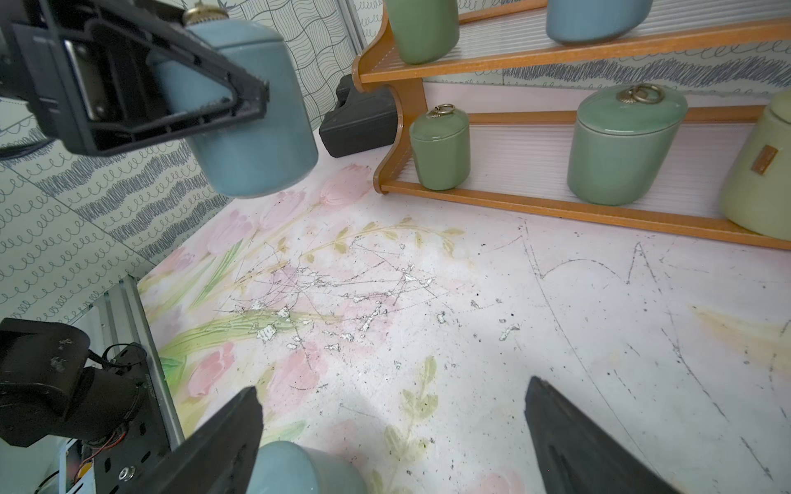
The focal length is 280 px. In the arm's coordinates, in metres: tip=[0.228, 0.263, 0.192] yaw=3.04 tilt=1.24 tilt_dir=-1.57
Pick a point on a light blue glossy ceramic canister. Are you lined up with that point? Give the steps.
Light blue glossy ceramic canister: at (581, 21)
Where the gripper would land if lowered vertically: (456, 470)
Offset right in the image ≈ 0.158 m
Offset up in the image ≈ 0.244 m
Image right, in the arm's axes = (cos(yaw), sin(yaw)) = (cos(3.04), sin(3.04)) = (-0.995, 0.101)
Image up, in the arm's axes = (-sin(yaw), cos(yaw)) = (-0.101, -0.995)
Move = offset right × image right + offset up × image up = 0.158 × (-0.995, 0.101) + 0.244 × (-0.101, -0.995) = (-0.182, -0.227) m
New position = tip + move = (0.228, 0.263) + (-0.182, -0.227) = (0.046, 0.036) m
Distance to move = √((-0.182)² + (-0.227)²) = 0.291 m
Lined up (within 0.02 m)? 0.291 ≥ 0.02, so no
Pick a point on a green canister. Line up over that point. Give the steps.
Green canister: at (627, 124)
Where the gripper would land if lowered vertically: (456, 470)
Offset right in the image ≈ 0.192 m
Offset up in the image ≈ 0.208 m
Image right, in the arm's axes = (cos(yaw), sin(yaw)) = (cos(3.04), sin(3.04)) = (-0.995, 0.101)
Image up, in the arm's axes = (-sin(yaw), cos(yaw)) = (-0.101, -0.995)
Move = offset right × image right + offset up × image up = 0.192 × (-0.995, 0.101) + 0.208 × (-0.101, -0.995) = (-0.212, -0.188) m
New position = tip + move = (0.228, 0.263) + (-0.212, -0.188) = (0.016, 0.075) m
Distance to move = √((-0.212)² + (-0.188)²) = 0.283 m
Lined up already (within 0.02 m)? 0.283 ≥ 0.02, so no
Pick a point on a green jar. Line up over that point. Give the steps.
Green jar: at (424, 21)
Where the gripper would land if lowered vertically: (456, 470)
Offset right in the image ≈ 0.041 m, ignoring height (the point only appears left of the landing spot because of the viewpoint)
Offset up in the image ≈ 0.326 m
Image right, in the arm's axes = (cos(yaw), sin(yaw)) = (cos(3.04), sin(3.04)) = (-0.995, 0.101)
Image up, in the arm's axes = (-sin(yaw), cos(yaw)) = (-0.101, -0.995)
Move = offset right × image right + offset up × image up = 0.041 × (-0.995, 0.101) + 0.326 × (-0.101, -0.995) = (-0.074, -0.320) m
New position = tip + move = (0.228, 0.263) + (-0.074, -0.320) = (0.154, -0.057) m
Distance to move = √((-0.074)² + (-0.320)²) = 0.328 m
Lined up already (within 0.02 m)? 0.328 ≥ 0.02, so no
